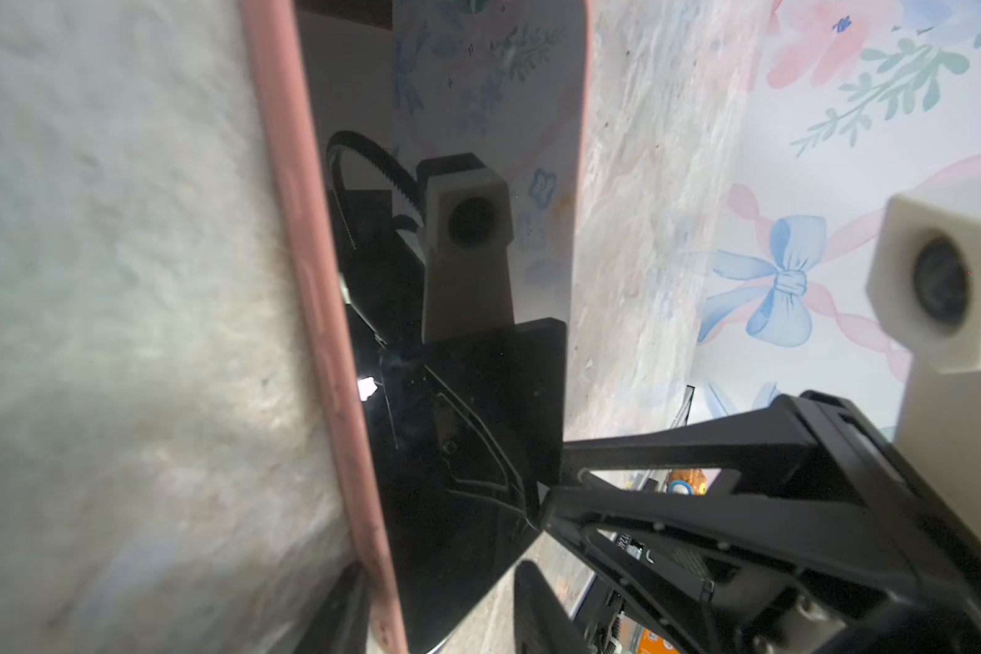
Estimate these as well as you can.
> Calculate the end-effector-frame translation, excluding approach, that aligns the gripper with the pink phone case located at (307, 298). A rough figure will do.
left 0.02 metres, up 0.06 metres
